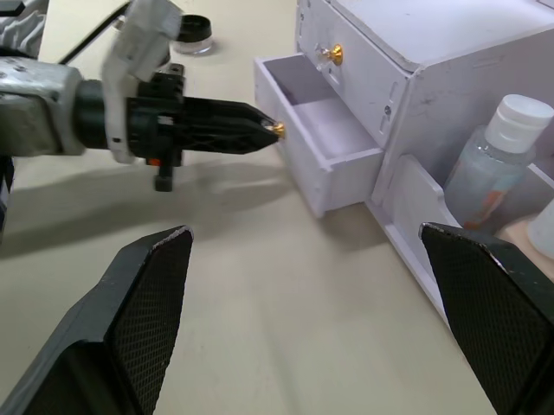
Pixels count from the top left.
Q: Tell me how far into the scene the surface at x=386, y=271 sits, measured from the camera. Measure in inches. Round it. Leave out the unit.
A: 9
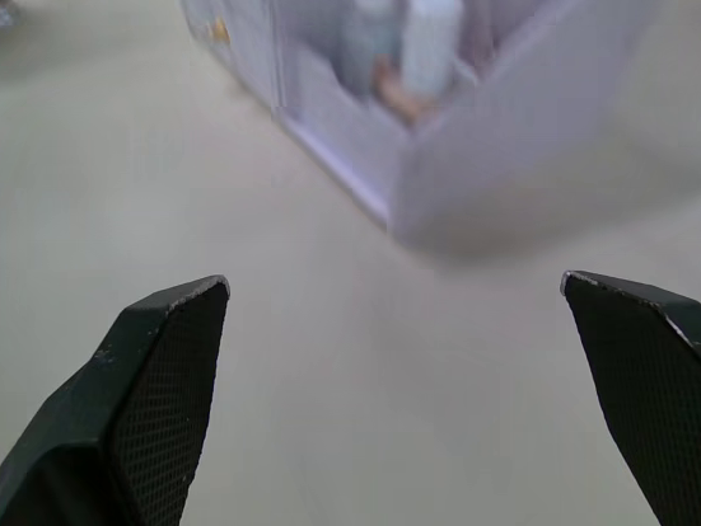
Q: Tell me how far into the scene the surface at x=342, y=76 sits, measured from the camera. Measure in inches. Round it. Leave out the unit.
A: 12
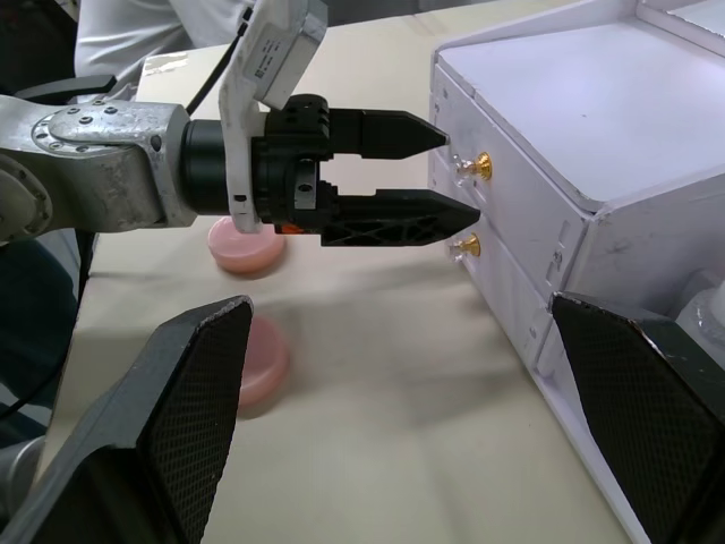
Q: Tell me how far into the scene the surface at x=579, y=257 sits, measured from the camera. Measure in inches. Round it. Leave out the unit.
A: 6
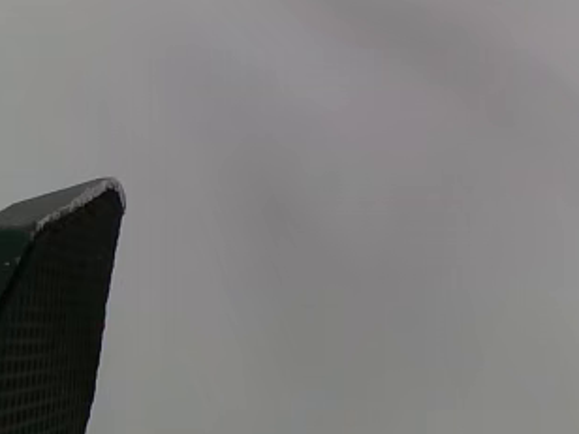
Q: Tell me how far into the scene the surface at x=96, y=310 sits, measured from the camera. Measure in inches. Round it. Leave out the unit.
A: 4
